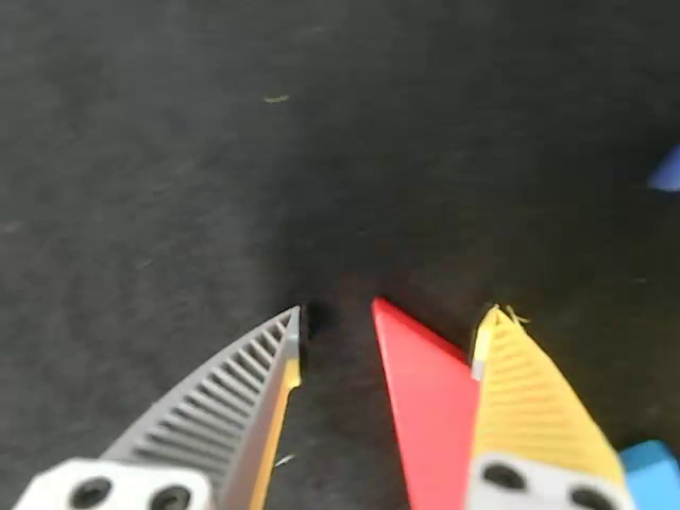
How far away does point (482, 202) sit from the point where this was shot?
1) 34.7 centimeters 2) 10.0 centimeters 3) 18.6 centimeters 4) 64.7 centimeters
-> 2
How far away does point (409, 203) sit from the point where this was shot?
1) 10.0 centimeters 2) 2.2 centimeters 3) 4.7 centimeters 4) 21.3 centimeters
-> 1
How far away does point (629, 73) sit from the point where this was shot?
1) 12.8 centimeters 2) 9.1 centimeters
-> 2
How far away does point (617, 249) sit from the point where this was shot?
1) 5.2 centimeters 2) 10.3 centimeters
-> 2
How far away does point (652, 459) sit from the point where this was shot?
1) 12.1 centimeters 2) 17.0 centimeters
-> 1
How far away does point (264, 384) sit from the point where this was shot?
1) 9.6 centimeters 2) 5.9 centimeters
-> 1
